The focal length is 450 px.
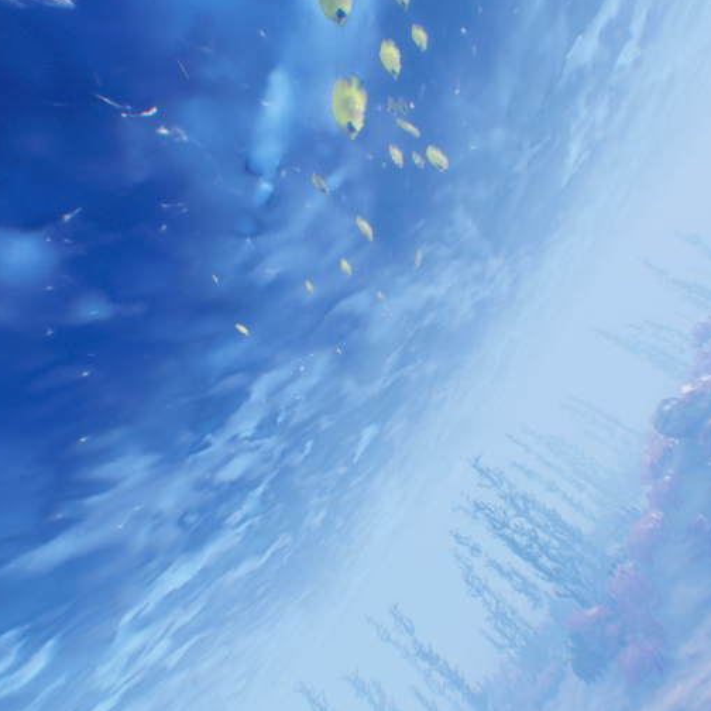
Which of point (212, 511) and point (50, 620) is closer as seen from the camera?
point (50, 620)

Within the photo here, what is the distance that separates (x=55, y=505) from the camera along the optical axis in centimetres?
937

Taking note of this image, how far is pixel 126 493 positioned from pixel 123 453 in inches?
57.2

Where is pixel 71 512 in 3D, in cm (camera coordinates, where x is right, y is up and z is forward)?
(-604, -335, 982)

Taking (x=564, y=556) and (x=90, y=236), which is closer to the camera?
(x=90, y=236)

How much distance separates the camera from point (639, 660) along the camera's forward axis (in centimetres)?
1327

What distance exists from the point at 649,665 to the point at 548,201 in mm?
19384

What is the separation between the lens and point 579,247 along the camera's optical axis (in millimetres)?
35903

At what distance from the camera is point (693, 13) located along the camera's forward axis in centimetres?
2269

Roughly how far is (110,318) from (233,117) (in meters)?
3.89

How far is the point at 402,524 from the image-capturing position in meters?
51.5

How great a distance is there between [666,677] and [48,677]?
17178 mm

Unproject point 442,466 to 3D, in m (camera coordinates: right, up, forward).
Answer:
(9.48, -12.03, 48.79)

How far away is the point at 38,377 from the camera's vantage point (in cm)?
744

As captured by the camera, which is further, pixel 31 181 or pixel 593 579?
pixel 593 579

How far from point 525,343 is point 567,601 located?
24514mm

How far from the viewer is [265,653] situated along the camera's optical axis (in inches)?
1367

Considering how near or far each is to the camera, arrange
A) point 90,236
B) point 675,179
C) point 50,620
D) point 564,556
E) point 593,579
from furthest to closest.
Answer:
1. point 675,179
2. point 593,579
3. point 564,556
4. point 50,620
5. point 90,236

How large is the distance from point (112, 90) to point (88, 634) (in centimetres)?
1433

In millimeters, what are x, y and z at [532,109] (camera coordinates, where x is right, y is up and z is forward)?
(6055, 8396, 15184)

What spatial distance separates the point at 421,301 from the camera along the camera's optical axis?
17.6 metres

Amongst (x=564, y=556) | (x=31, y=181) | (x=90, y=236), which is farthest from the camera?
(x=564, y=556)

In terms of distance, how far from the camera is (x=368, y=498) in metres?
30.7
